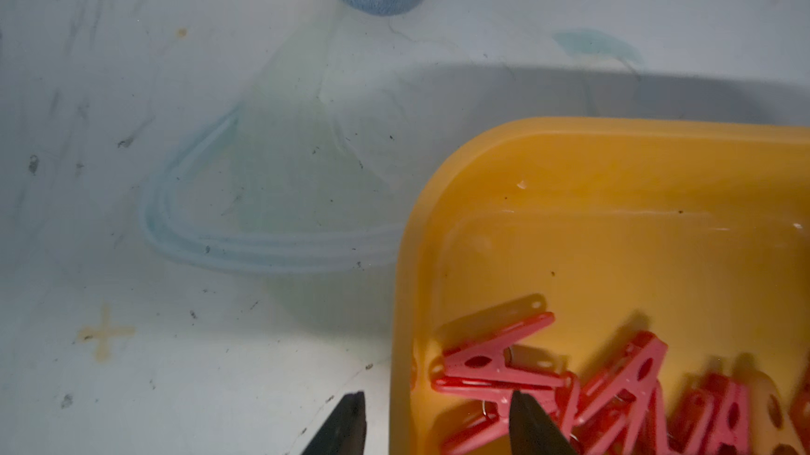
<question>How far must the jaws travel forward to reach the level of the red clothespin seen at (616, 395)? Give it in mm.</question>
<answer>35</answer>
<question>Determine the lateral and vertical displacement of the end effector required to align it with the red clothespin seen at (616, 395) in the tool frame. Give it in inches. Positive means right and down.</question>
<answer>+3.3, +1.9</answer>
